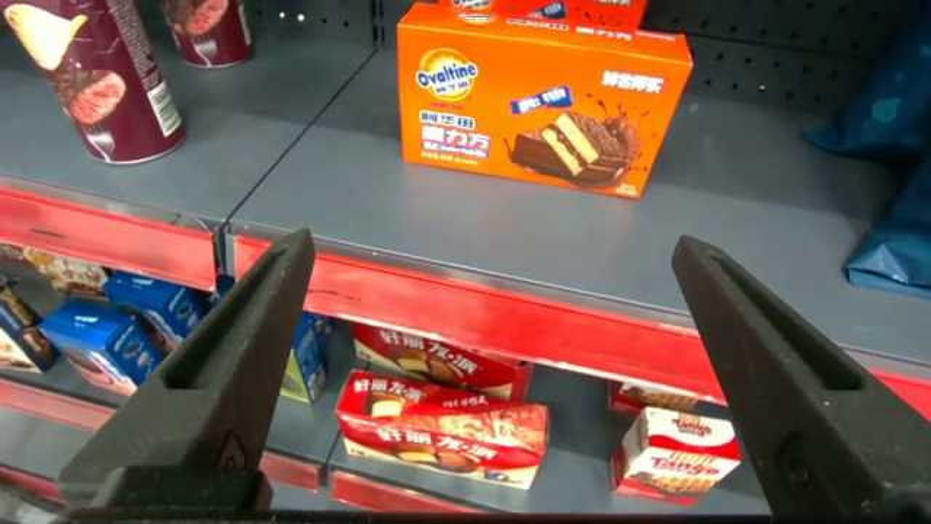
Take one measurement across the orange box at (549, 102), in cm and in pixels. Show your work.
Real size ≈ 17.9 cm
Edges: (399, 84), (672, 118)
Size in the image = √((672 - 399)² + (118 - 84)²) = 275 px
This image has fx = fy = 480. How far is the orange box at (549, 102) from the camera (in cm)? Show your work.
Distance = focal length · real size / size in the image = 480 · 17.9 / 275 = 31.2 cm
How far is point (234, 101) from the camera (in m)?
0.41
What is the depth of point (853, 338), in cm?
26.9
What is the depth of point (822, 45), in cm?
43.1
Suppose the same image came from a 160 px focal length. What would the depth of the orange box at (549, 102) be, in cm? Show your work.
Distance = focal length · real size / size in the image = 160 · 17.9 / 275 = 10.4 cm
